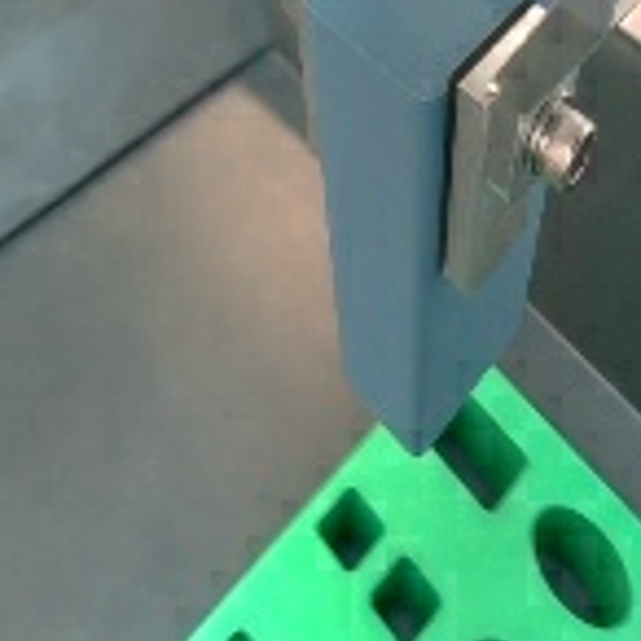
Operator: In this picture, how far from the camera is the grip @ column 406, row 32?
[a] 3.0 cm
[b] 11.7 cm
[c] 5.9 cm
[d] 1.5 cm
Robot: [b]
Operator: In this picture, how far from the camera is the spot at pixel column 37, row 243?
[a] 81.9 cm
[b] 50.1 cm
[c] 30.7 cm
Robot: [b]
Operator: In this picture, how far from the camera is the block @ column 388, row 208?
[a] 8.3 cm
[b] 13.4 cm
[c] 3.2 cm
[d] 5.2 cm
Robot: [b]
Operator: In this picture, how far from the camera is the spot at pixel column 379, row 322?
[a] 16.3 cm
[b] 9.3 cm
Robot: [a]
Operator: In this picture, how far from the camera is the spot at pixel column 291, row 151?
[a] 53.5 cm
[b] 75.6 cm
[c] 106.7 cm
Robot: [a]
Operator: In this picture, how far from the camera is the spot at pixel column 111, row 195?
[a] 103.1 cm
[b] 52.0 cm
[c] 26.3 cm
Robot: [b]
